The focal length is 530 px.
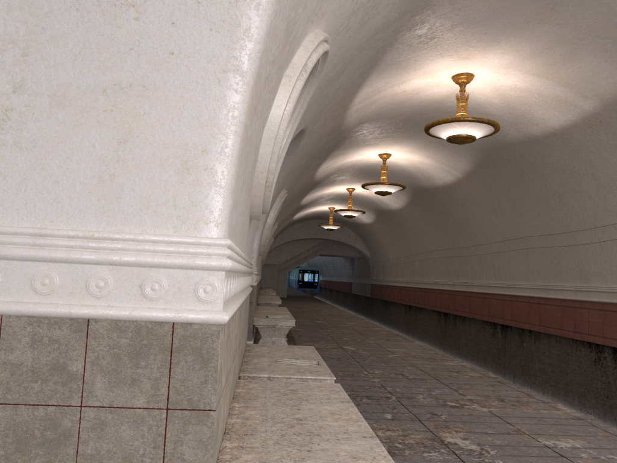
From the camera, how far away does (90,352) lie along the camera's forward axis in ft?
5.22

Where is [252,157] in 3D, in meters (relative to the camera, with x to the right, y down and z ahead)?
(-0.25, -0.33, 2.39)

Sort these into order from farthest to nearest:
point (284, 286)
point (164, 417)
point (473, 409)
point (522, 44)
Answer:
1. point (284, 286)
2. point (522, 44)
3. point (473, 409)
4. point (164, 417)

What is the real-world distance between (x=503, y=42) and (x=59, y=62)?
588 centimetres

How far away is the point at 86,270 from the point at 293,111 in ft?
8.06

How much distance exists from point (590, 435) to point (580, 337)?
18.1ft

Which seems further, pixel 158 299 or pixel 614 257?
pixel 614 257

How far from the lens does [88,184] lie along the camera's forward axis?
1.64 metres

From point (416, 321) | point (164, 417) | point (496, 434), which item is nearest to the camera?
point (164, 417)

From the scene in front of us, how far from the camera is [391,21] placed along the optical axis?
4836 mm

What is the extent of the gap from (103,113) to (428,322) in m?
17.2

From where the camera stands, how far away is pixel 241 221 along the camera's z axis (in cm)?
247

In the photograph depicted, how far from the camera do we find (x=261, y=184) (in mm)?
2946

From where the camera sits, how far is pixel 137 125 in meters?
1.66

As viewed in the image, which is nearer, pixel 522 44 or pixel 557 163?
pixel 522 44

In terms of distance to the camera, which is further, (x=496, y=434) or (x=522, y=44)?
(x=522, y=44)

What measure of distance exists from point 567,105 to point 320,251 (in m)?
21.9

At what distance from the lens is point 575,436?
4.15 m

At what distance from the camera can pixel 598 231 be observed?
8587mm

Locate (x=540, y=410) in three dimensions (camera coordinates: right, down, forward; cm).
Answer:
(217, 167, 500)

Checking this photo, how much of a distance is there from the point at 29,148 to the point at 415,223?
16.2m

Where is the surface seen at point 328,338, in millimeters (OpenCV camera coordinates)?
(381, 2018, 10082)

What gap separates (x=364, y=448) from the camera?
6.48ft
